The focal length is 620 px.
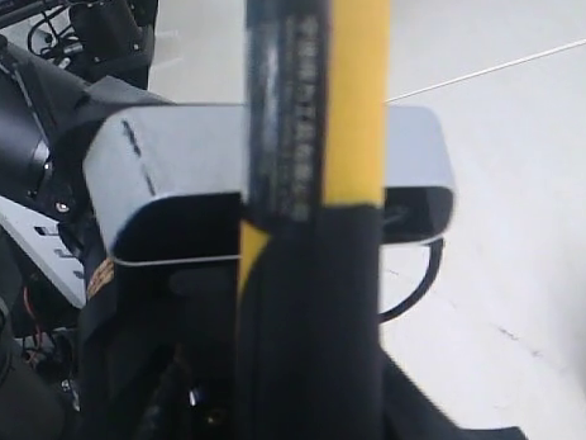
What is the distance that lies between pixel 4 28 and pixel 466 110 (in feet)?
2.622

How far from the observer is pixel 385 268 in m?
0.571

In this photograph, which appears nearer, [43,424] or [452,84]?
[43,424]

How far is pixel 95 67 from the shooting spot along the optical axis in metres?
1.021

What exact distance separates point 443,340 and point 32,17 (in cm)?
89.7

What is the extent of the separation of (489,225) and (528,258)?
0.051 metres

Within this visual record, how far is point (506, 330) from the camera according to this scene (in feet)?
1.619

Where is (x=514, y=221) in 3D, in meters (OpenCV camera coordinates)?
(0.198, 0.001, 0.571)

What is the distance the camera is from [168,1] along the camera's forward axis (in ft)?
3.957

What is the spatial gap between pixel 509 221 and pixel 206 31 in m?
0.674

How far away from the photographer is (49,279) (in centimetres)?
145.2

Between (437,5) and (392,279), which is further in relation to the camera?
(437,5)

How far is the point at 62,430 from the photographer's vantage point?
48.1cm

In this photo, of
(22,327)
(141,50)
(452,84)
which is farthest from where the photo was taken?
(22,327)

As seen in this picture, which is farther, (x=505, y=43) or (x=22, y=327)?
(x=22, y=327)

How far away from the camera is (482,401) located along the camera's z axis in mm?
458

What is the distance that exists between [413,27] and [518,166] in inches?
13.11

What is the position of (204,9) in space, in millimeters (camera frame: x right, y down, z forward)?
(-161, -381, 1126)

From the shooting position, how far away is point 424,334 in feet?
1.673

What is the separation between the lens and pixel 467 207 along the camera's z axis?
1.958 feet

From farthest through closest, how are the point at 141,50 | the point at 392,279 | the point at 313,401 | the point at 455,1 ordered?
the point at 141,50
the point at 455,1
the point at 392,279
the point at 313,401

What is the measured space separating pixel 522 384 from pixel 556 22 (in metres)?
0.505

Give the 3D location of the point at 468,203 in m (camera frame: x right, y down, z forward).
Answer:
(0.166, -0.016, 0.600)
